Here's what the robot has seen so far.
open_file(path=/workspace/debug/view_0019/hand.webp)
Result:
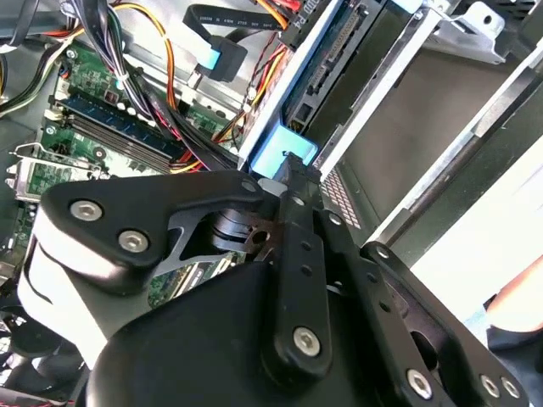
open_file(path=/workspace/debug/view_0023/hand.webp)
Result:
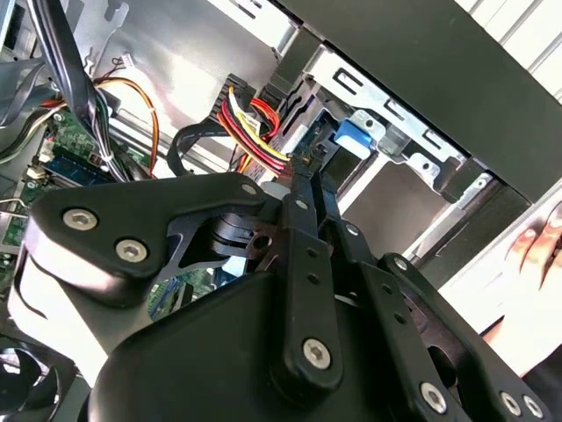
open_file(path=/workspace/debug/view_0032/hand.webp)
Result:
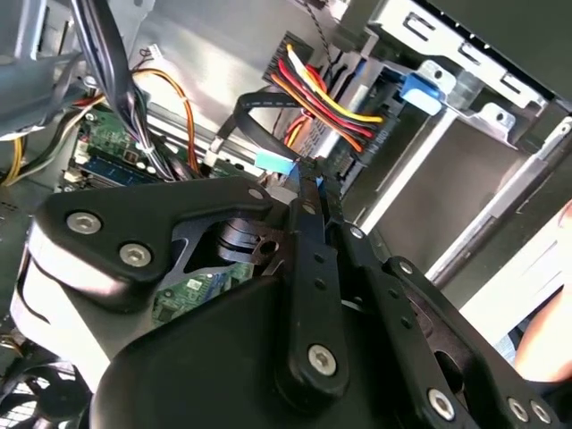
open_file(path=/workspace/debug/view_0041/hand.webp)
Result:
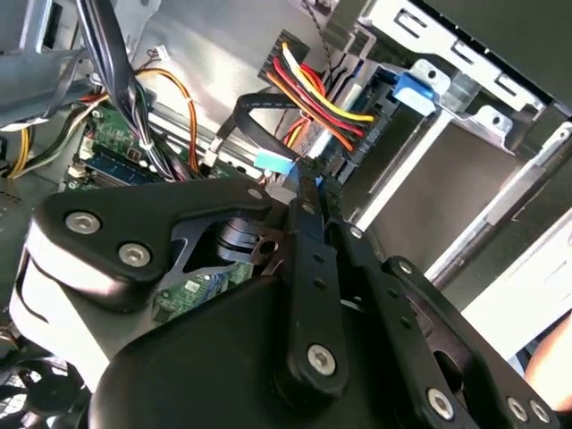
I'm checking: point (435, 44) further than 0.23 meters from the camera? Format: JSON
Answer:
{"result": false}
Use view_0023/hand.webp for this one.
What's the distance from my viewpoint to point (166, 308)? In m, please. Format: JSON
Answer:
{"result_m": 0.340}
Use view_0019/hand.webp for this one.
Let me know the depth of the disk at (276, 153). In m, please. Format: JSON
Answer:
{"result_m": 0.162}
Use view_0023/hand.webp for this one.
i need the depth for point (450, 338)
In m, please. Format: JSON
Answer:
{"result_m": 0.094}
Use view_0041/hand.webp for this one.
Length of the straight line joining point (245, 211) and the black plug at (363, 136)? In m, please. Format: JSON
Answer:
{"result_m": 0.071}
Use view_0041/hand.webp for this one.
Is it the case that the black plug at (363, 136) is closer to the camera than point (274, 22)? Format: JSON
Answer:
{"result": true}
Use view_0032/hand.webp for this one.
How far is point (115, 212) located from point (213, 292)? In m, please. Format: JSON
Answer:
{"result_m": 0.292}
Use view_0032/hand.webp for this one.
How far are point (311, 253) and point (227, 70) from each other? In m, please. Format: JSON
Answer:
{"result_m": 0.237}
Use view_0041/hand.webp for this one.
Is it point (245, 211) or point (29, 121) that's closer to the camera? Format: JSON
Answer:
{"result": "point (245, 211)"}
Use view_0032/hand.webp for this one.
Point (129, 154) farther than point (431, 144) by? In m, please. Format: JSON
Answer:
{"result_m": 0.131}
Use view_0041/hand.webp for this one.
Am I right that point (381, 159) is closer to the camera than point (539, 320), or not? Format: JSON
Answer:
{"result": true}
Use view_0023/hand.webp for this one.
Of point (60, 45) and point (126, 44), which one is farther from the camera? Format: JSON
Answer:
{"result": "point (126, 44)"}
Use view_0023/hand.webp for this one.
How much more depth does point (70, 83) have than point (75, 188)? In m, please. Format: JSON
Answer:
{"result_m": 0.097}
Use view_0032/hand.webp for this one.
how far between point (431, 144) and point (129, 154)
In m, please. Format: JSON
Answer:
{"result_m": 0.236}
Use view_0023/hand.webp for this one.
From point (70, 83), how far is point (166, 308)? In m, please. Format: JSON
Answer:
{"result_m": 0.231}
